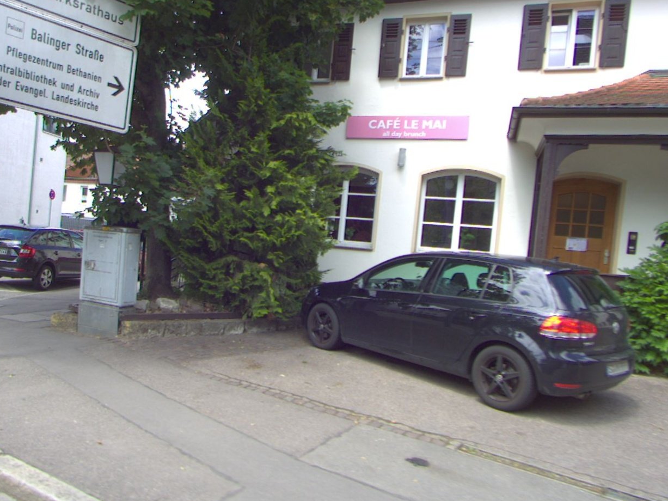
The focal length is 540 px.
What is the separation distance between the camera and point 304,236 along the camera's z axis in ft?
24.6

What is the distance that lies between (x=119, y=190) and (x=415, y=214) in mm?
5297

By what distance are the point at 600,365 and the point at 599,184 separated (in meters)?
5.26

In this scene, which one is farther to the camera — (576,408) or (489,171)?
(489,171)

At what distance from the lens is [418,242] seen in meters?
10.3

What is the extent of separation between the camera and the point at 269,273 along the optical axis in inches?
300

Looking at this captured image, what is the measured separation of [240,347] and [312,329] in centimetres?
105

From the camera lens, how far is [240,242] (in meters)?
7.60

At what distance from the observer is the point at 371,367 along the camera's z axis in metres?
6.62

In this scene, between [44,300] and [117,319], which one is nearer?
[117,319]

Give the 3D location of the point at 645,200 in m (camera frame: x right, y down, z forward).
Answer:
(4.93, -0.77, 9.33)

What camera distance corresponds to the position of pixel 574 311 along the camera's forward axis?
5.41 m

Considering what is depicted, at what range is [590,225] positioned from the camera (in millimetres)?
9708

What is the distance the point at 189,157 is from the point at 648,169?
7.28m

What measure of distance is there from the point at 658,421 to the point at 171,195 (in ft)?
19.9

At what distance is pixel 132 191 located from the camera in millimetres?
6399

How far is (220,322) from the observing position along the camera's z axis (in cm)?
754

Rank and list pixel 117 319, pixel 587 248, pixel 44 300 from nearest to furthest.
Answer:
pixel 117 319
pixel 587 248
pixel 44 300

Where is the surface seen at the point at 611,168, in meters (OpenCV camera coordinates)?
(4.47, -1.28, 9.46)

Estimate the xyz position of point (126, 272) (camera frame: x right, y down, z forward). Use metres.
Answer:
(-2.65, 0.26, 6.59)

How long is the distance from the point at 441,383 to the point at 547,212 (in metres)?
3.39

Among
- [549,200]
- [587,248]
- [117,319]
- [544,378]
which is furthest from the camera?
[587,248]

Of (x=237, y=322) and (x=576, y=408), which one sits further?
(x=237, y=322)
